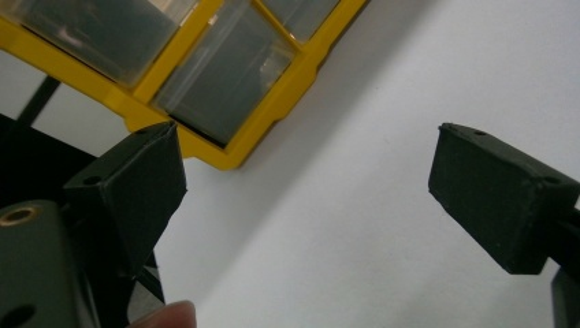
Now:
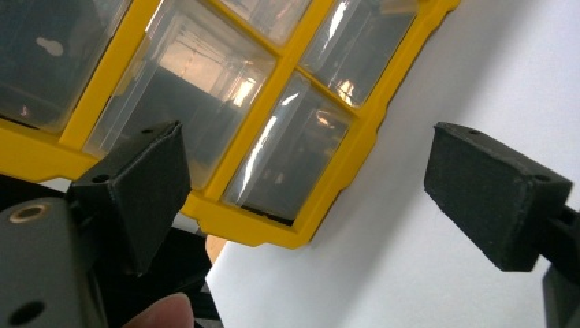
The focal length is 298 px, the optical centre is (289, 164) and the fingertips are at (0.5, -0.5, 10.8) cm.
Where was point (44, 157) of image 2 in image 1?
out of view
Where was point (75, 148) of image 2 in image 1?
out of view
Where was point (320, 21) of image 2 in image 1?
out of view
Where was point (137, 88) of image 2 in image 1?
out of view
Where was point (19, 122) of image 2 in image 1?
out of view
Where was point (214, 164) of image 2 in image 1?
[144, 66]
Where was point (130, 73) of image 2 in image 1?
out of view
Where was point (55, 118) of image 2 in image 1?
out of view
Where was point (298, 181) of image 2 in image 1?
[233, 106]
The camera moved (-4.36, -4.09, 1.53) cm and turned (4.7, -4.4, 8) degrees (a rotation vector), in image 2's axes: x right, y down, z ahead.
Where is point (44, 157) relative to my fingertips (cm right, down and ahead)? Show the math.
In image 1: out of view, so can't triangulate
Depth by eye ≈ 16.4 cm
Right of the camera ≈ -13.7 cm
Down from the camera ≈ -0.4 cm
From the fingertips = (right, down, depth) - fingertips = (-13.7, -0.4, 16.4) - (0.5, -0.5, 10.8) = (-14.2, 0.1, 5.6) cm
Would the fingertips close on that exact spot? no
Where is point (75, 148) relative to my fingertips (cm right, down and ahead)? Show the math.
In image 1: out of view, so can't triangulate
Depth by eye ≈ 17.4 cm
Right of the camera = (x - centre x) · depth / focal length = (75 - 289) · 17.4 / 298 = -12.5 cm
Down from the camera = (y - centre y) · depth / focal length = (148 - 164) · 17.4 / 298 = -0.9 cm
From the fingertips = (right, down, depth) - fingertips = (-12.5, -0.9, 17.4) - (0.5, -0.5, 10.8) = (-13.0, -0.4, 6.6) cm
Would the fingertips close on that exact spot? no
